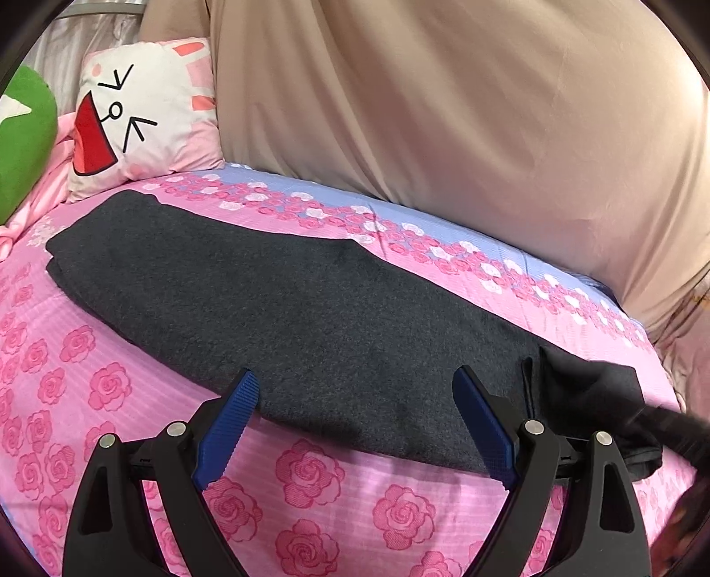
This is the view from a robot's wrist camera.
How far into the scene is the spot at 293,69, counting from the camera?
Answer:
Approximately 362 millimetres.
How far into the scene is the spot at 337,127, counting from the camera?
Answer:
Approximately 427 millimetres.
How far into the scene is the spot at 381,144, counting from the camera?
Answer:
Approximately 428 millimetres.
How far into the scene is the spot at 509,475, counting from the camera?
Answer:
Approximately 57 millimetres.
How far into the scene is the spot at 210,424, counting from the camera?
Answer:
Approximately 70 millimetres.
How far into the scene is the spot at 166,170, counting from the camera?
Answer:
Approximately 419 millimetres.
